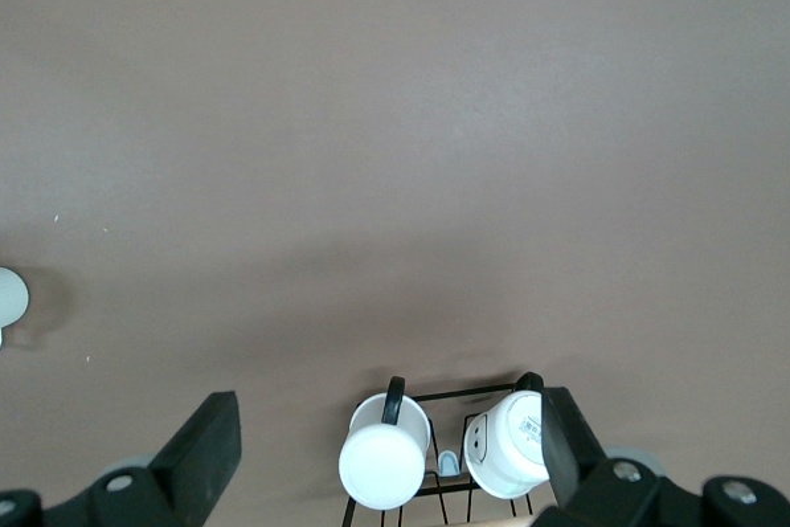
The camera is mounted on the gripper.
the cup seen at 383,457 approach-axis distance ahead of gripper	31.9cm
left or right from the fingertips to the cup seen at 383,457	left
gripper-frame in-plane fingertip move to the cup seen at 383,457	2.8cm to the left, 22.3cm down
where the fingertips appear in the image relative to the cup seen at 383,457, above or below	above
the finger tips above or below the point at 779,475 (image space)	above
